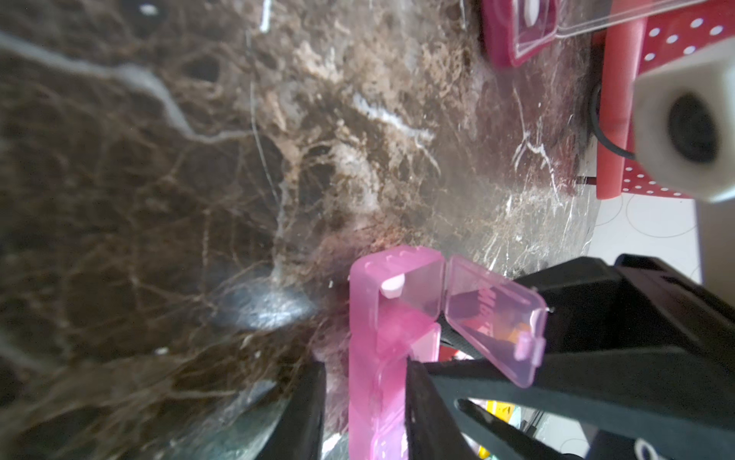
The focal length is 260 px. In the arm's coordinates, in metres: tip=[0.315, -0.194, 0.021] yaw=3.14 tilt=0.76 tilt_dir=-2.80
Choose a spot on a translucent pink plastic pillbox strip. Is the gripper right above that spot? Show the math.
Translucent pink plastic pillbox strip: at (509, 305)
Where the gripper would land: (364, 376)
Gap right in the image ≈ 0.032 m
Gap up in the image ≈ 0.030 m
Image right, in the arm's axes = (cos(yaw), sin(yaw)) = (cos(3.14), sin(3.14)) = (-1.000, 0.002)
Image up, in the arm's axes = (-sin(yaw), cos(yaw)) = (-0.002, -1.000)
Move = gap right × image right + gap up × image up = 0.032 × (-1.000, 0.002) + 0.030 × (-0.002, -1.000) = (-0.032, -0.030) m
Goal = tip + move = (0.315, -0.194) + (-0.032, -0.030) = (0.283, -0.224) m
Length of the move = √((-0.032)² + (-0.030)²) = 0.044 m
Lined up (within 0.02 m)? 0.044 ≥ 0.02, so no
